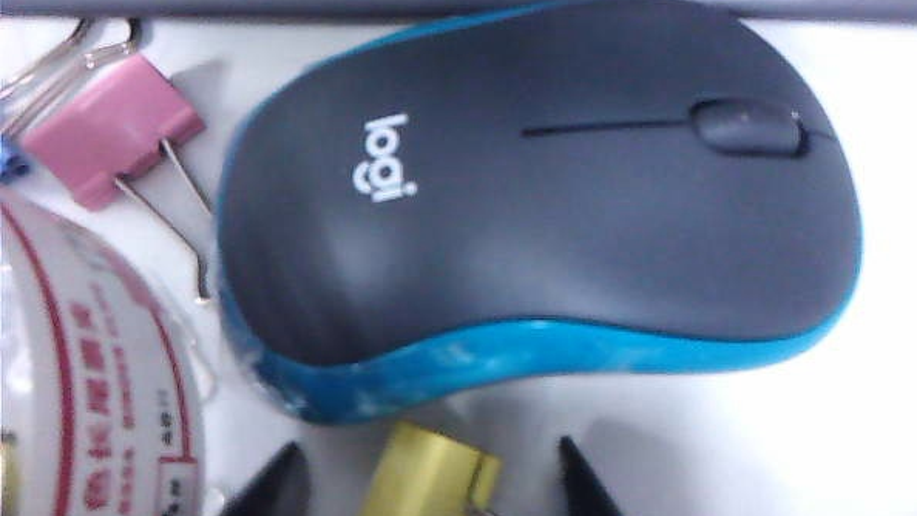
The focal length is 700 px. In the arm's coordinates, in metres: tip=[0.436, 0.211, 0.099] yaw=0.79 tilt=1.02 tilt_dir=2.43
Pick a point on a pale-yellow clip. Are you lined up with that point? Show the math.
Pale-yellow clip: pixel (425, 487)
Spot straight below the gripper: (437, 448)
Offset right in the picture: about -0.001 m
Offset up in the picture: about -0.004 m
Picture right, in the arm's axes = (cos(yaw), sin(yaw)) = (cos(0.79), sin(0.79)) = (0.704, 0.710)
Picture up, in the arm's axes = (-sin(yaw), cos(yaw)) = (-0.710, 0.704)
Move = offset right * picture right + offset up * picture up = -0.001 * (0.704, 0.710) + (-0.004) * (-0.710, 0.704) = (0.002, -0.004) m
Target = tip + move = (0.436, 0.211) + (0.002, -0.004) = (0.438, 0.207) m
Distance to move = sqrt(0.002^2 + (-0.004)^2) = 0.004 m
Lined up (within 0.02 m)? 0.004 < 0.02, so yes
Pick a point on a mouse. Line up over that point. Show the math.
Mouse: pixel (541, 209)
Spot straight below the gripper: (437, 448)
Offset right in the picture: about 0.016 m
Offset up in the picture: about 0.025 m
Picture right, in the arm's axes = (cos(yaw), sin(yaw)) = (cos(0.79), sin(0.79)) = (0.704, 0.710)
Picture up, in the arm's axes = (-sin(yaw), cos(yaw)) = (-0.710, 0.704)
Move = offset right * picture right + offset up * picture up = 0.016 * (0.704, 0.710) + 0.025 * (-0.710, 0.704) = (-0.006, 0.029) m
Target = tip + move = (0.436, 0.211) + (-0.006, 0.029) = (0.430, 0.240) m
Distance to move = sqrt((-0.006)^2 + 0.029^2) = 0.030 m
Lined up to begin with (within 0.02 m)? 0.030 >= 0.02, so no
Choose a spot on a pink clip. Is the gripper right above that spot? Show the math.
Pink clip: pixel (113, 132)
Spot straight below the gripper: (437, 448)
Offset right in the picture: about -0.063 m
Offset up in the picture: about 0.053 m
Picture right, in the arm's axes = (cos(yaw), sin(yaw)) = (cos(0.79), sin(0.79)) = (0.704, 0.710)
Picture up, in the arm's axes = (-sin(yaw), cos(yaw)) = (-0.710, 0.704)
Move = offset right * picture right + offset up * picture up = -0.063 * (0.704, 0.710) + 0.053 * (-0.710, 0.704) = (-0.082, -0.007) m
Target = tip + move = (0.436, 0.211) + (-0.082, -0.007) = (0.354, 0.204) m
Distance to move = sqrt((-0.082)^2 + (-0.007)^2) = 0.082 m
Lined up (within 0.02 m)? 0.082 >= 0.02, so no
